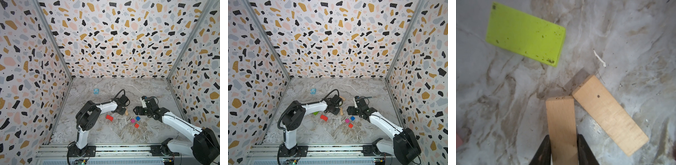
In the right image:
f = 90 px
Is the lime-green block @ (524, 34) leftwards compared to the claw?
Yes.
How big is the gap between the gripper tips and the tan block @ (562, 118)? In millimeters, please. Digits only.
28
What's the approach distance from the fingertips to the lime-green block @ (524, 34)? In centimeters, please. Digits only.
2.4
